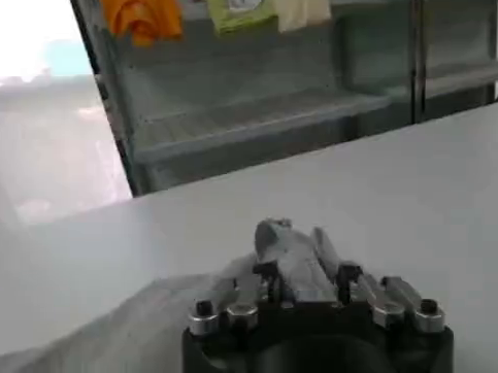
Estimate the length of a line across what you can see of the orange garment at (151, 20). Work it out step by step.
Real size ≈ 18.3 cm
Edge pixels: (106, 20), (180, 20)
Size in the image = 180 − 106 = 74 px
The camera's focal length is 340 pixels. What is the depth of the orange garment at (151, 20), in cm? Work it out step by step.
Distance from the camera = focal length × real size ÷ size in the image = 340 × 18.3 ÷ 74 = 84.1 cm
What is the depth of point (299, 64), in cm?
147.2
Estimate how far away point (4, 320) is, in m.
0.283
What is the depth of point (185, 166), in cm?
140.4
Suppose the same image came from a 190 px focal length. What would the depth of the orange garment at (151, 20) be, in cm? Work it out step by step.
Distance from the camera = focal length × real size ÷ size in the image = 190 × 18.3 ÷ 74 = 47.0 cm
